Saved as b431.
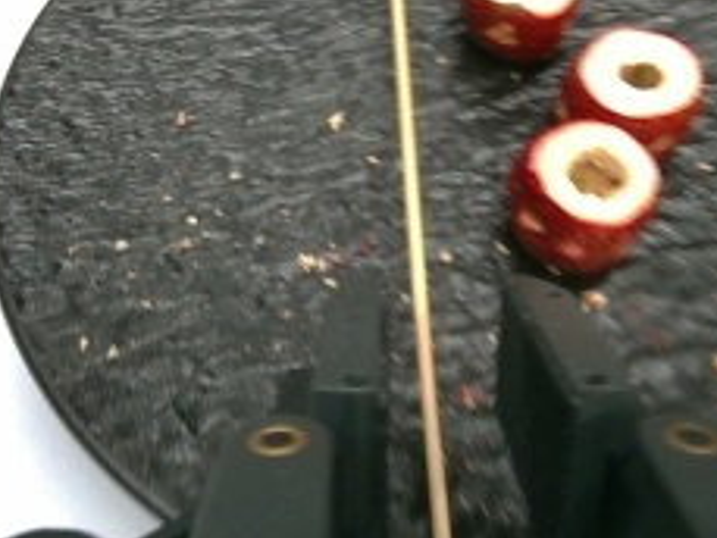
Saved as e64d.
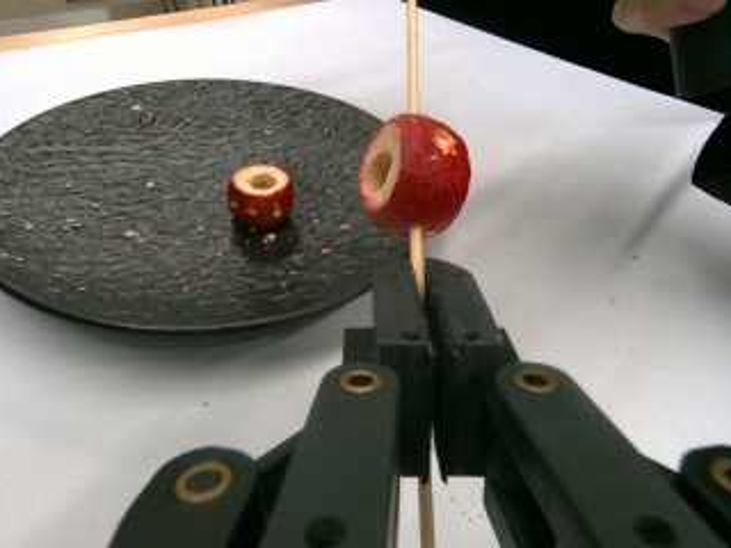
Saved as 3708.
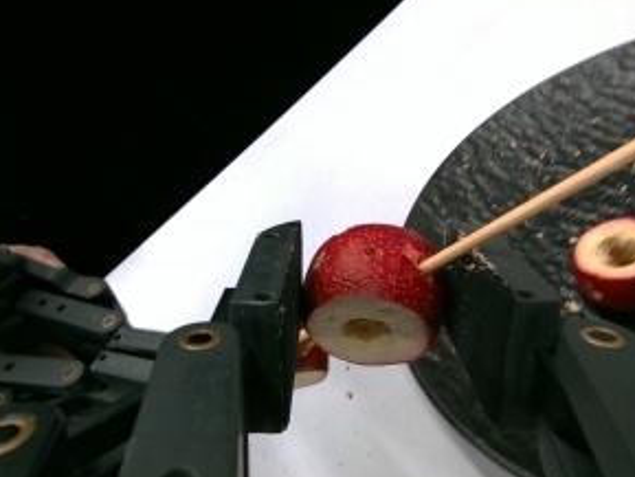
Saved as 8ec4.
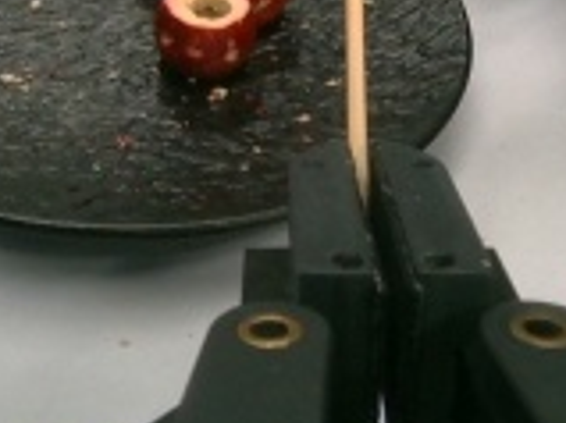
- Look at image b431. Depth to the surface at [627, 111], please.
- roughly 14.5 cm
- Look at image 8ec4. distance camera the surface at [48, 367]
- roughly 17.1 cm
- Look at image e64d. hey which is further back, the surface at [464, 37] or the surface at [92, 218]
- the surface at [464, 37]
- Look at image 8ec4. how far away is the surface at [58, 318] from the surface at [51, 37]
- roughly 9.7 cm
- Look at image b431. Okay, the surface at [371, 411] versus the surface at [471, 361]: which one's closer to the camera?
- the surface at [371, 411]
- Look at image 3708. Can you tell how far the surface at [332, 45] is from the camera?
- roughly 98.9 cm
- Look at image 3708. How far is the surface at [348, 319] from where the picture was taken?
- roughly 9.2 cm
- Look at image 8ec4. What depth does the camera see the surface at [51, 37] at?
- roughly 23.4 cm
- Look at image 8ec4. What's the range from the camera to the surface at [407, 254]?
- roughly 8.1 cm
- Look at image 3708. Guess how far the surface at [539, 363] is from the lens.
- roughly 7.1 cm
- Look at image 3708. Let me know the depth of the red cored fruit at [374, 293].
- roughly 8.6 cm
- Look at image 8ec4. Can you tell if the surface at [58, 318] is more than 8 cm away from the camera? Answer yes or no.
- yes
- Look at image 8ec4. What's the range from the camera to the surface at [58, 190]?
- roughly 18.2 cm
